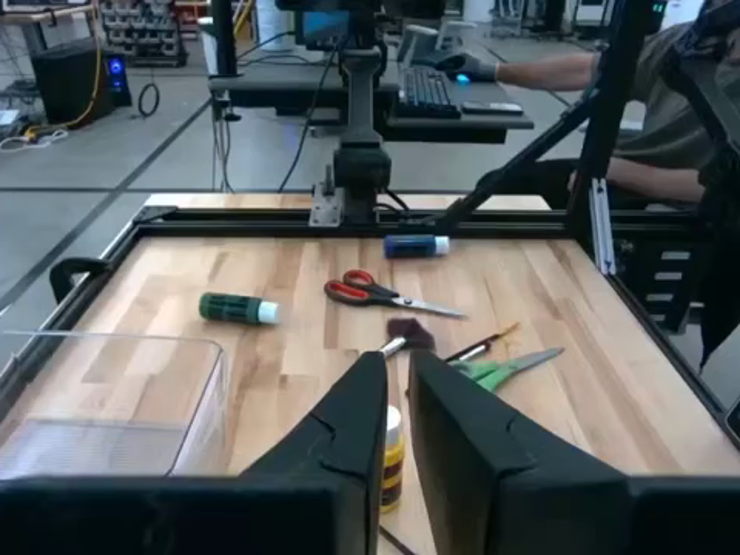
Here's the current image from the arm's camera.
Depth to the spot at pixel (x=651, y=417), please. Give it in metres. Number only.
0.511
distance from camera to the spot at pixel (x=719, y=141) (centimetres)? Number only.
77.7
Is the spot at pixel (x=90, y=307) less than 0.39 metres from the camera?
no
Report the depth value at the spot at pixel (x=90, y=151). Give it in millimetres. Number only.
3687
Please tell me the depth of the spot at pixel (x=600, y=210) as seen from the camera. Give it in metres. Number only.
0.769
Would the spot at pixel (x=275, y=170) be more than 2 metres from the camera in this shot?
yes
